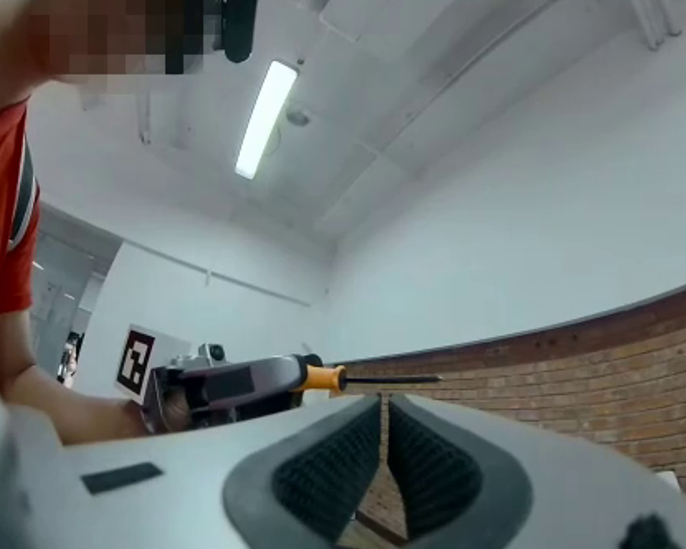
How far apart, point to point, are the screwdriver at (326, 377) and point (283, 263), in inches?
124.0 in
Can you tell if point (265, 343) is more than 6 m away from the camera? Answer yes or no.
no
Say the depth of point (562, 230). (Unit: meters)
0.962 m
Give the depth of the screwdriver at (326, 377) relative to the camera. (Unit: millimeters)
184 mm
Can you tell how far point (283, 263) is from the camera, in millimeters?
3234 mm
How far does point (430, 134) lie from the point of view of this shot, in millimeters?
1960 mm
